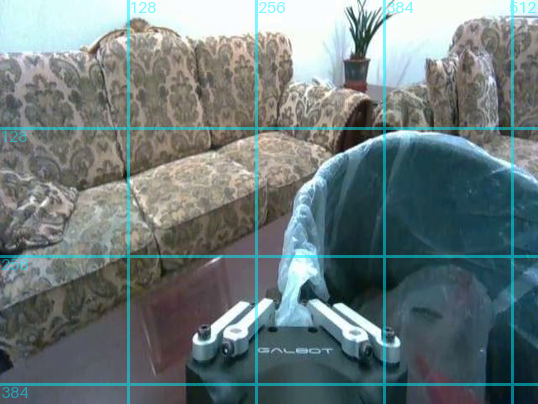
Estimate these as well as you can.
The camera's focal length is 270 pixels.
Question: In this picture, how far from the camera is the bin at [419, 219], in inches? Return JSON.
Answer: {"value_in": 11.0}

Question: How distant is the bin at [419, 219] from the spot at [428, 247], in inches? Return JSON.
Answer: {"value_in": 1.0}

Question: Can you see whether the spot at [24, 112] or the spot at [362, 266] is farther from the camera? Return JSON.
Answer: {"value": "spot at [24, 112]"}

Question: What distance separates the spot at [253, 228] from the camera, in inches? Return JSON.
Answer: {"value_in": 56.1}

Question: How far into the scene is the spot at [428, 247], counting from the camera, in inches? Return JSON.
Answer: {"value_in": 11.0}

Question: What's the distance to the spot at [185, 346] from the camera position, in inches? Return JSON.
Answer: {"value_in": 25.5}

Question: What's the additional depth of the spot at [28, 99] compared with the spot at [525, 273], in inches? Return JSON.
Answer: {"value_in": 42.2}

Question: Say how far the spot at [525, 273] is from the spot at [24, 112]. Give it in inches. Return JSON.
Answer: {"value_in": 70.4}

